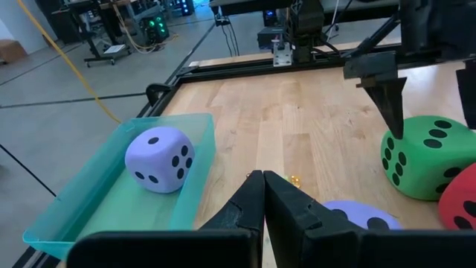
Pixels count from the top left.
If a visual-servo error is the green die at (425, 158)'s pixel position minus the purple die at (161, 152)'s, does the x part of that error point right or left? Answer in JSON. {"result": "right"}
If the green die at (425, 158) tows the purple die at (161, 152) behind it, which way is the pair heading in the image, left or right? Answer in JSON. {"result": "right"}
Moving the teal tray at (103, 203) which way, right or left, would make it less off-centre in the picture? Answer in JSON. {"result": "right"}
